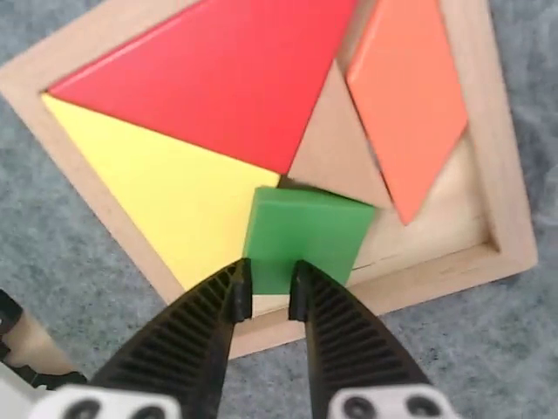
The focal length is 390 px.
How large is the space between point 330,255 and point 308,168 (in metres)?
0.029

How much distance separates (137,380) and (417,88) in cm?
9.3

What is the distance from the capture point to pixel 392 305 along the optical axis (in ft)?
0.447

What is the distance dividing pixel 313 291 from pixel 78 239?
0.291 ft

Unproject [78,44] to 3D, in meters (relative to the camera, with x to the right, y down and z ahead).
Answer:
(-0.053, -0.042, 0.100)

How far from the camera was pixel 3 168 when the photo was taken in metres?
0.130

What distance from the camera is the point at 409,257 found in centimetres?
13.5

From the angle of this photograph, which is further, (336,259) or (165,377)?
(336,259)

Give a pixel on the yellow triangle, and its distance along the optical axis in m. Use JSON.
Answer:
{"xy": [166, 210], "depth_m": 0.122}

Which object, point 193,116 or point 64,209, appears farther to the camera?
point 64,209

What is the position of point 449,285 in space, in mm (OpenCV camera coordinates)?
(54, 25, 132)

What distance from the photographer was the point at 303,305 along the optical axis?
0.110 m

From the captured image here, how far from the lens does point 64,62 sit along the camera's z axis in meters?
0.103

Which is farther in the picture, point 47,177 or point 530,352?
point 530,352

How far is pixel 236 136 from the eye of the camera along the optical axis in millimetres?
109

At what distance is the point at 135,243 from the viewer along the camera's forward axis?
0.128 m

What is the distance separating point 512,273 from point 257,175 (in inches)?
3.48

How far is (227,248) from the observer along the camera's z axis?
0.418 ft
